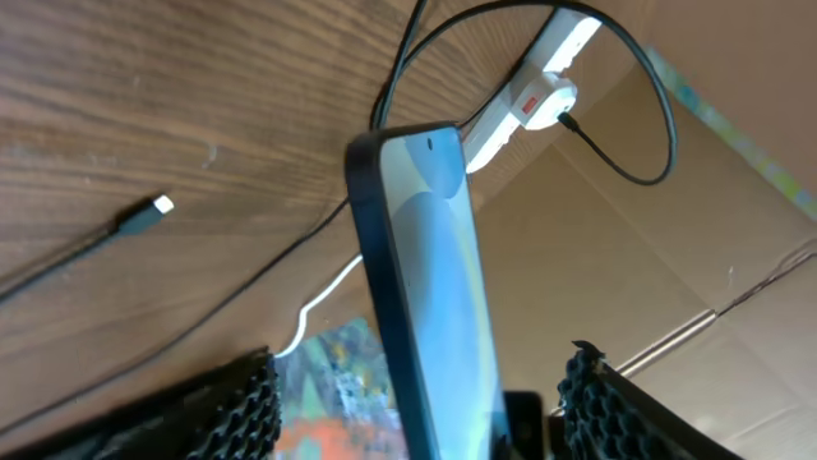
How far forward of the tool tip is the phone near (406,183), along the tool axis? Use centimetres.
around 1.7 centimetres

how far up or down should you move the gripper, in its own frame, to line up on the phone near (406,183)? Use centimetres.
up 4.1 centimetres

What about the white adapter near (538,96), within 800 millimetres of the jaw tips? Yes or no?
yes

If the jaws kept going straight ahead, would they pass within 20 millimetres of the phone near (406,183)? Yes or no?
no

